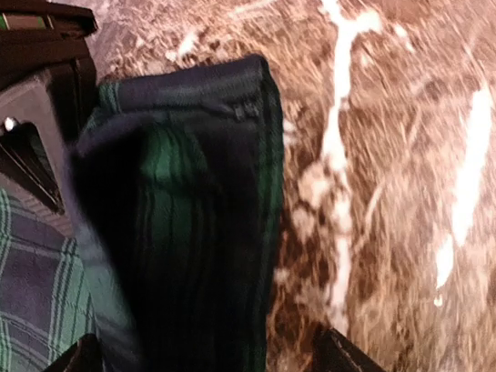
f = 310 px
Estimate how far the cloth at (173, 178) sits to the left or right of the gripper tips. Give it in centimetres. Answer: left: 1.3 cm
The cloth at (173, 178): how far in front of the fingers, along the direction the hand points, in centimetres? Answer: around 3.8 cm
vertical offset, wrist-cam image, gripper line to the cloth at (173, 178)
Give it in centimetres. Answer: up: 4.4 cm
